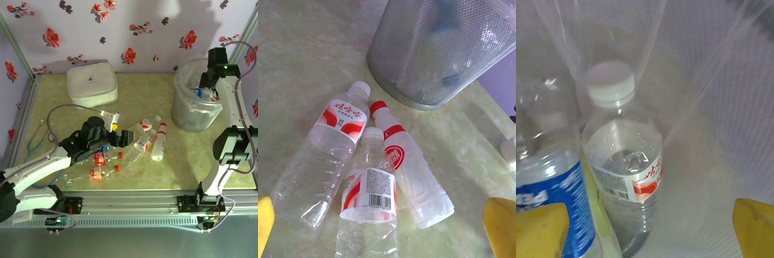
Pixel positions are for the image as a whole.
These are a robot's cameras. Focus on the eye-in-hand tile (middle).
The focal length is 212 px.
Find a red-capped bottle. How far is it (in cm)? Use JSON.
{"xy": [410, 166], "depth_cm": 28.3}
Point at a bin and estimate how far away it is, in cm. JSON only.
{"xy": [445, 51], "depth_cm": 31.8}
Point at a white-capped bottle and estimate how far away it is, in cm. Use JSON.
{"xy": [327, 156], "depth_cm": 24.0}
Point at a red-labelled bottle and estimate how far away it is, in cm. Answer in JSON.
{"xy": [369, 194], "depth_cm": 22.9}
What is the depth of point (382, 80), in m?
0.41
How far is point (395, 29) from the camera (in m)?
0.34
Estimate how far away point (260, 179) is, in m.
0.25
